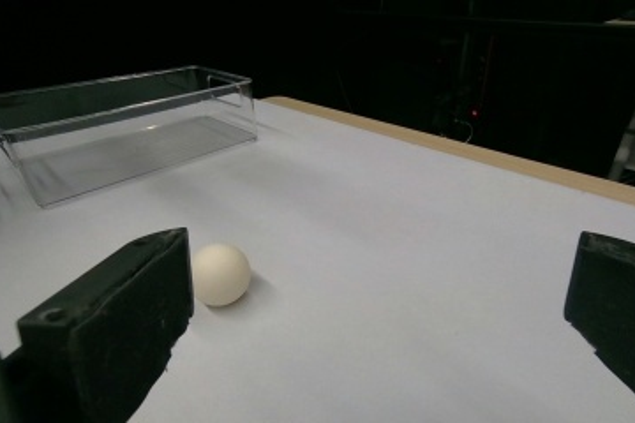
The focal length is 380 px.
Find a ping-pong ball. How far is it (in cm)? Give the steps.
Position in the image: (223, 274)
Edge pixels: (220, 244), (220, 305)
Span in pixels = 305 - 244 = 61 px
True span ≈ 3.8 cm
Distance = focal length · true span / span in pixels = 380 · 3.8 / 61 = 23.7 cm
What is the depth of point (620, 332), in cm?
7.8
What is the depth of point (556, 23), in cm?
100.3
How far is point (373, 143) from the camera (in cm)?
49.7
